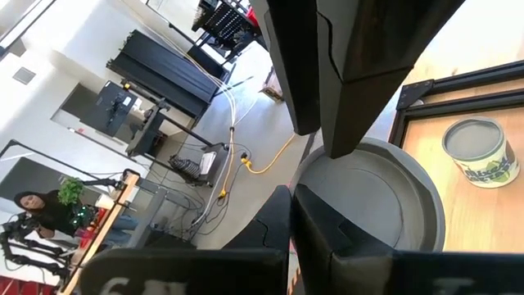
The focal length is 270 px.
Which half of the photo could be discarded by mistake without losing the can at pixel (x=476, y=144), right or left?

left

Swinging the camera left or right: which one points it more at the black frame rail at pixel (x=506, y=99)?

right

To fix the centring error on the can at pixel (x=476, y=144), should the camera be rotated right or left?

right

